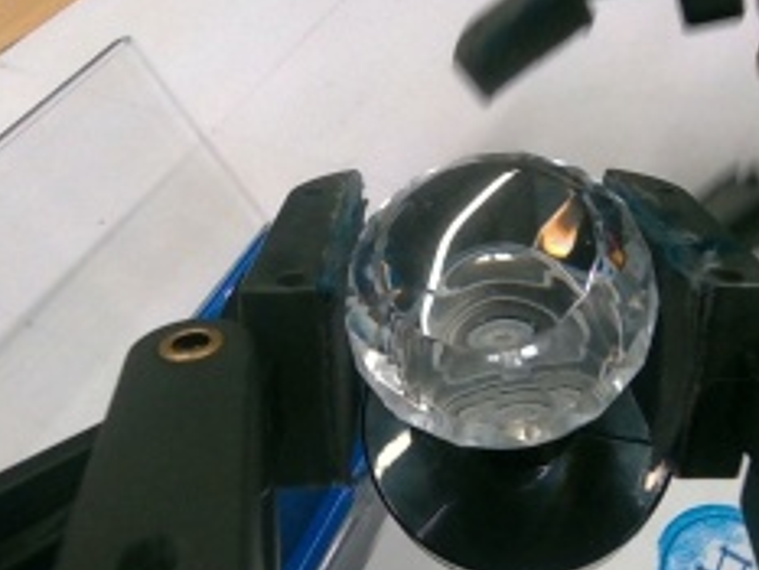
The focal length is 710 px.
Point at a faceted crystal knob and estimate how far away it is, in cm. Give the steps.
Position in the image: (500, 301)
Opposite edges: (349, 332), (649, 272)
Size in pixels = √((649 - 349)² + (332 - 272)²) = 306 px
True size ≈ 4.0 cm
Distance = focal length · true size / size in pixels = 710 · 4.0 / 306 = 9.3 cm
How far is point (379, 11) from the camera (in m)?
0.387
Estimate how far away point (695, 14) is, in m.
0.193
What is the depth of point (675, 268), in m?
0.089
